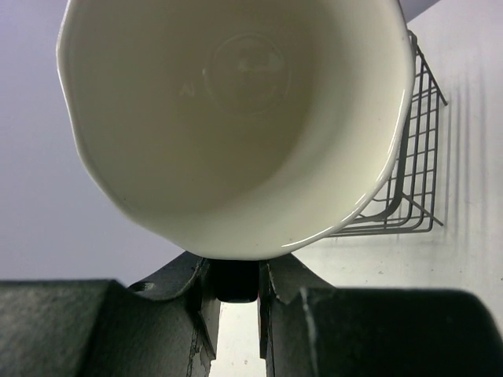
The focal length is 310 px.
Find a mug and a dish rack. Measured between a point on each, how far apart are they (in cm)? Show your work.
Mug: pixel (238, 123), depth ≈ 12.4 cm
Dish rack: pixel (414, 169), depth ≈ 41.4 cm
Difference in the image plane ≈ 22.2 cm
Depth difference = 41.4 − 12.4 = 29.0 cm
Distance = √(difference in the image plane² + depth difference²) = √(22.2² + 29.0²) = 36.5 cm
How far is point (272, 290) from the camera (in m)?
0.074
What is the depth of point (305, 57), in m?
0.109
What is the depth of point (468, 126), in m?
0.378
